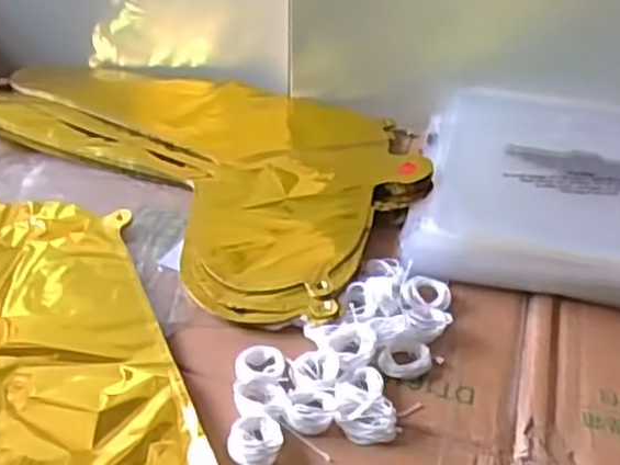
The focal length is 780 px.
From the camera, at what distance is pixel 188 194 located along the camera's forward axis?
0.60 metres

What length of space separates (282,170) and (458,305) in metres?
0.18

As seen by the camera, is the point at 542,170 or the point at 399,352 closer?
the point at 399,352

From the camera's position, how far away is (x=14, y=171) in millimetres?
627

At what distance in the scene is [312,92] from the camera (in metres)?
0.72

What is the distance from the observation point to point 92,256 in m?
0.52

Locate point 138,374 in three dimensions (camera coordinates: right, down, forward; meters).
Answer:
(-0.098, 0.081, 0.447)

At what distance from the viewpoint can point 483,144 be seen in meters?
0.61

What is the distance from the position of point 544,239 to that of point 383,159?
0.15 m

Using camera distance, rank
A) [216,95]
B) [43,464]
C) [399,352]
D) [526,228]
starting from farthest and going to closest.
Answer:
[216,95]
[526,228]
[399,352]
[43,464]

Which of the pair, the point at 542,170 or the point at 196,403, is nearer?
the point at 196,403

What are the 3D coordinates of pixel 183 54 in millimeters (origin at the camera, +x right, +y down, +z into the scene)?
(-128, -180, 791)

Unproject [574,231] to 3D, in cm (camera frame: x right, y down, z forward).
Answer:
(17.6, 0.0, 52.7)

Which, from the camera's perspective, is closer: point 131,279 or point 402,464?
point 402,464

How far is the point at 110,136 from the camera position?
2.167 feet

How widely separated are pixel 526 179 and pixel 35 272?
13.79 inches

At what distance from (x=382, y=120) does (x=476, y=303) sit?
0.23 meters

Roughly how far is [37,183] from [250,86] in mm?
236

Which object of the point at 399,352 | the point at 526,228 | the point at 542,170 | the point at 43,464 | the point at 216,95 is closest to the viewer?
the point at 43,464

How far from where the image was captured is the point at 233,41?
0.77m

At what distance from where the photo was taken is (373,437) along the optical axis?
0.42 m

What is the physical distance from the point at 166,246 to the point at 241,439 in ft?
0.61

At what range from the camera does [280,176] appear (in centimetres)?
60.0
